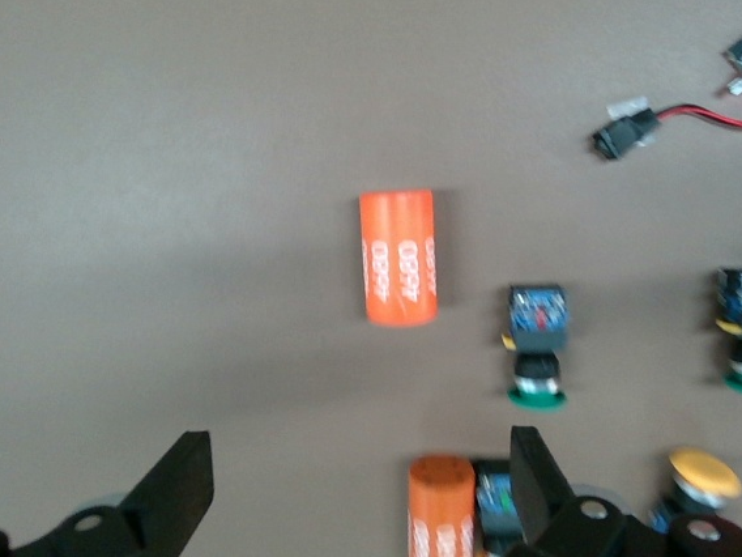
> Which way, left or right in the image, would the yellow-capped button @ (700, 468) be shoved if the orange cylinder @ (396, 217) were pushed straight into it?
right
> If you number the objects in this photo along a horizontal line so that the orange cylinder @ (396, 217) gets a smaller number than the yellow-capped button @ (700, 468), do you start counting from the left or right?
left
